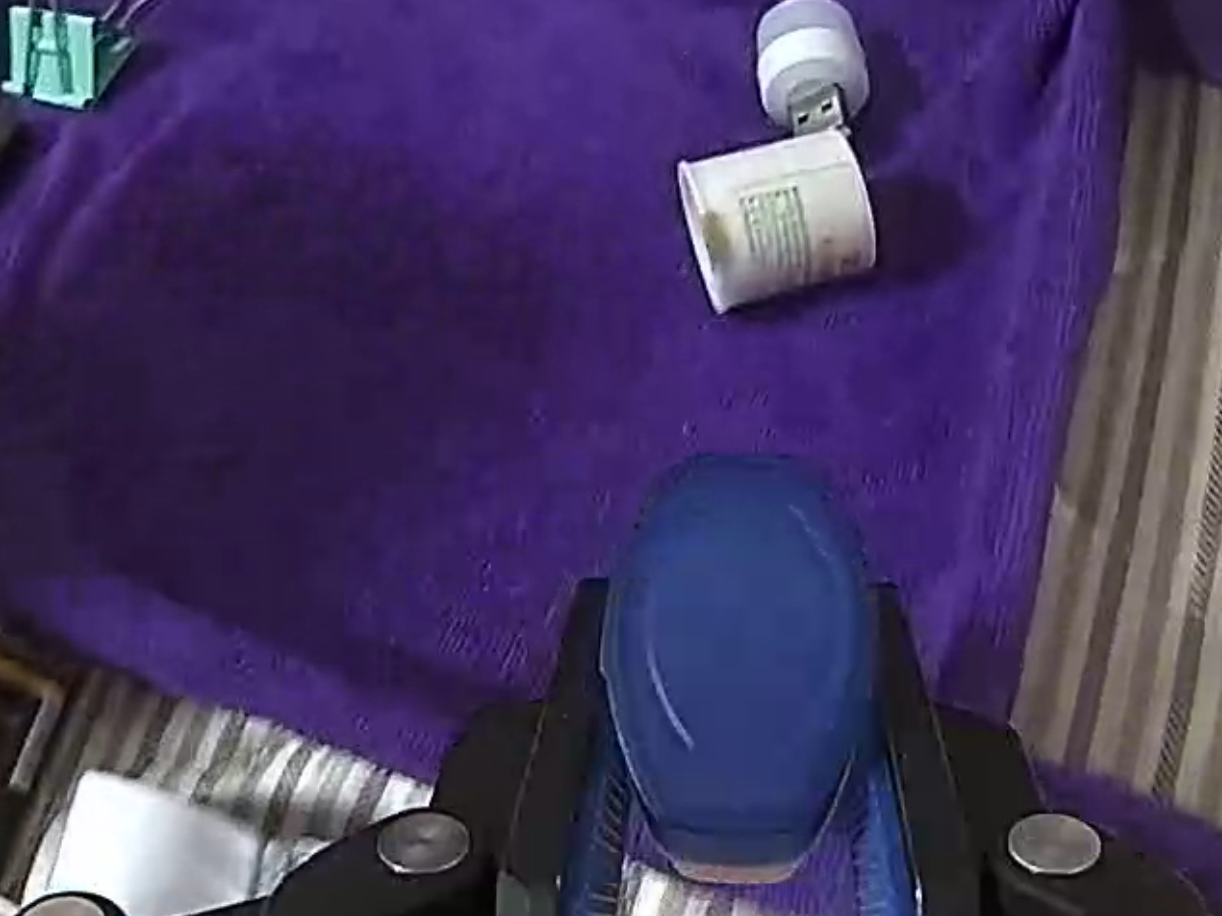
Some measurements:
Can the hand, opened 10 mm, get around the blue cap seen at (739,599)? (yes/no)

No

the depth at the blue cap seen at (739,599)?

Around 94 mm.

